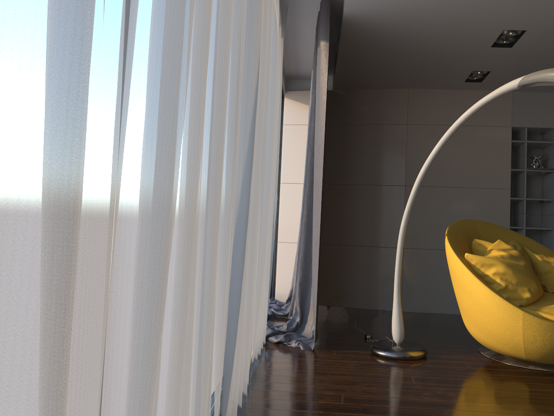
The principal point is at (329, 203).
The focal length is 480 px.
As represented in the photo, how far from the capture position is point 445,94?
17.6 ft

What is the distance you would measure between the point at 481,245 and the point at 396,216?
172 cm

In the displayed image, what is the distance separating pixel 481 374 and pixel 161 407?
2.46m

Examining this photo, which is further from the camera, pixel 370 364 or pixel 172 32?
pixel 370 364

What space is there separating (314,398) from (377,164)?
3.36 metres

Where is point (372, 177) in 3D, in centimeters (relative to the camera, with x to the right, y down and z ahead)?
(49, -29, 541)

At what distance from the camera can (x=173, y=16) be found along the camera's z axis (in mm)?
864

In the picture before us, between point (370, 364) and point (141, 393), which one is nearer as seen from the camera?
point (141, 393)

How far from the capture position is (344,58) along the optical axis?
14.9ft

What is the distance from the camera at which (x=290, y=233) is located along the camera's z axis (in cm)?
557

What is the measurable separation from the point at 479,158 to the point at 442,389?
323 centimetres

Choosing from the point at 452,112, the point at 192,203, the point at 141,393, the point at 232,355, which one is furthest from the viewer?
the point at 452,112

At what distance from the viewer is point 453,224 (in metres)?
3.75

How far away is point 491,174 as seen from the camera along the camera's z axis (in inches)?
208

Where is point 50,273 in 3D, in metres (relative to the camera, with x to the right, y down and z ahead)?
(-0.29, 0.07, 0.49)

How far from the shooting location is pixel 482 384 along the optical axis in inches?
110

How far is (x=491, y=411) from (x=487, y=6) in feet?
8.74

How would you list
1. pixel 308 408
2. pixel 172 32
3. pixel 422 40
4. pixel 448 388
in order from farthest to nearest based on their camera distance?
pixel 422 40 → pixel 448 388 → pixel 308 408 → pixel 172 32

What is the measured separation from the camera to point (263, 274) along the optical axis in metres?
2.99

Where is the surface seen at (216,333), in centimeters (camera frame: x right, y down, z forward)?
(-37, 43, 157)

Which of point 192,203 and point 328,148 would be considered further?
point 328,148

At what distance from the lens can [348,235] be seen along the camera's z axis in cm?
542

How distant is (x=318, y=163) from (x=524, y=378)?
1976 millimetres
